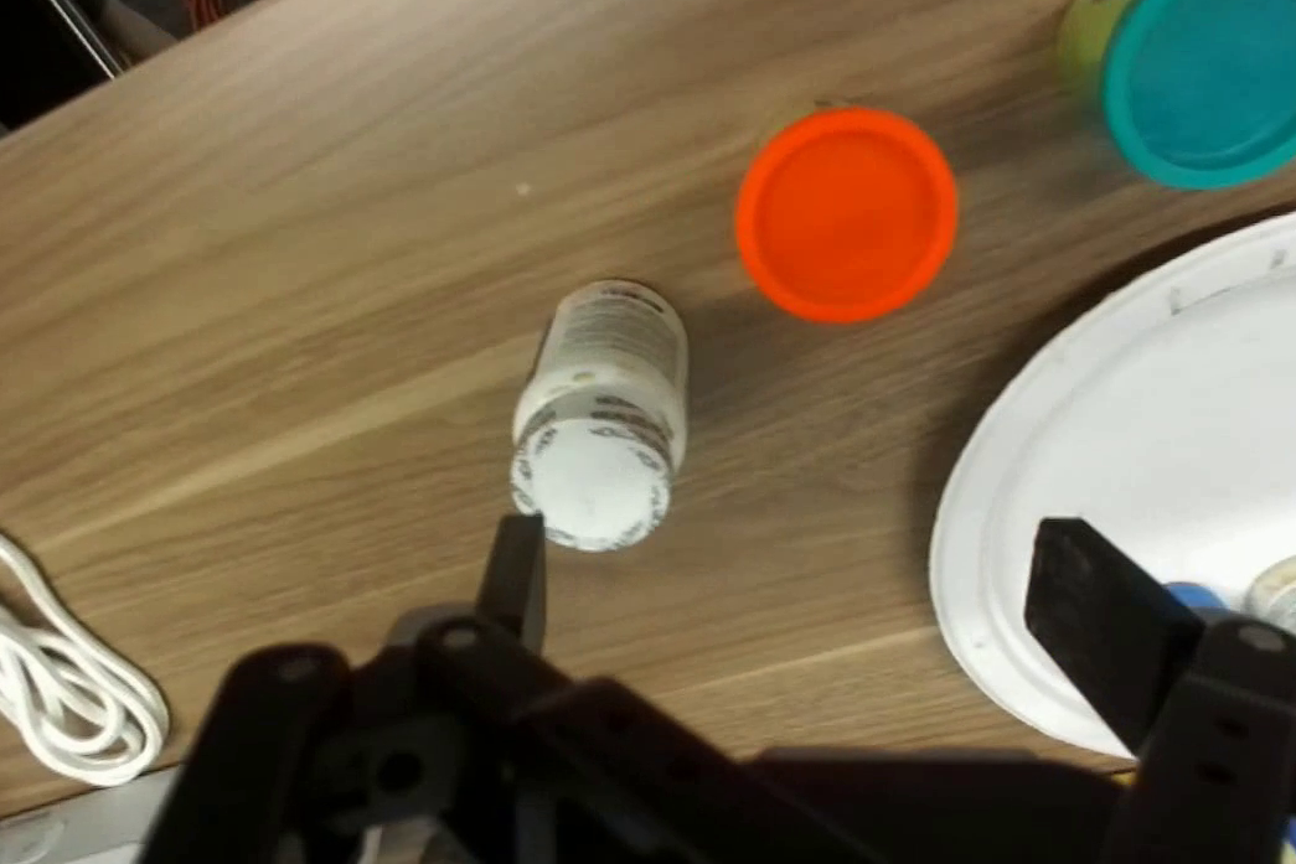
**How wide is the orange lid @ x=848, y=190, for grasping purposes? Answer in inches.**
2.0 in

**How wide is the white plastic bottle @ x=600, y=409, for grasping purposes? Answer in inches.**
1.7 in

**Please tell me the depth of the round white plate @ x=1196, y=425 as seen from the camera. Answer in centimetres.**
29.0 cm

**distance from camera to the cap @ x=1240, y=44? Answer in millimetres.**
192 mm

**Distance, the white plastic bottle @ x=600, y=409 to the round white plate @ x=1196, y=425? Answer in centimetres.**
20.2 cm

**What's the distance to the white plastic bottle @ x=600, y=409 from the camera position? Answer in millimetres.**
216 mm

